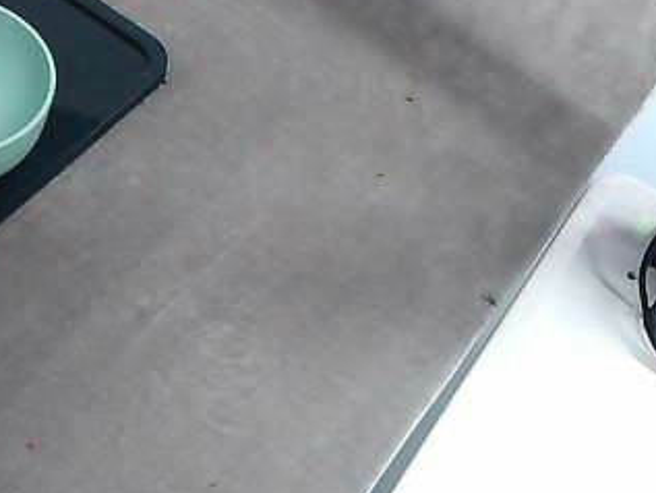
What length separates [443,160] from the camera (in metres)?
0.629

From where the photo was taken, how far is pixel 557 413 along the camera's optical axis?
1.754ft

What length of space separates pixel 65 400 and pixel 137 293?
7.7 cm

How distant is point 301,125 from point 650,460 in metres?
0.292

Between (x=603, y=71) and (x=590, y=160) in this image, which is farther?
(x=603, y=71)

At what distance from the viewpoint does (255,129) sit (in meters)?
0.606

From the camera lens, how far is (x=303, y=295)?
53.9cm

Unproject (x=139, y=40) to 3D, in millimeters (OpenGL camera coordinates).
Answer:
(-123, 133, -619)

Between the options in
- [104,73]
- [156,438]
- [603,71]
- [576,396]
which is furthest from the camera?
[603,71]

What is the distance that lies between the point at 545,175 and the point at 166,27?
27.0 cm

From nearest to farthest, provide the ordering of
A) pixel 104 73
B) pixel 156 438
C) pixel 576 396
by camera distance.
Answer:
1. pixel 156 438
2. pixel 576 396
3. pixel 104 73

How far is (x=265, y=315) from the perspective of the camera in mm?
524

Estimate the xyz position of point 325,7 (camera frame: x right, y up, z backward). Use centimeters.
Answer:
(-0.2, 16.8, -68.9)

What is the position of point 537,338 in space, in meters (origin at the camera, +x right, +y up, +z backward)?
(0.123, -0.055, -0.561)

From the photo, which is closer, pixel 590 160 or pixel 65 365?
pixel 65 365

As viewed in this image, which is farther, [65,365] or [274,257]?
[274,257]

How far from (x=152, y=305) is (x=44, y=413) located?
0.086 metres

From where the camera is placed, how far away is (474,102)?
66.8 cm

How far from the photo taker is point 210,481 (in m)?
0.458

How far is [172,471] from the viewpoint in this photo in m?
0.457

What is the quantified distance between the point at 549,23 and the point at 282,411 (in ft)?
1.306

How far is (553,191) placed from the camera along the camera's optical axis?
25.03 inches

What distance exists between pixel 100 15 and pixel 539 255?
322mm
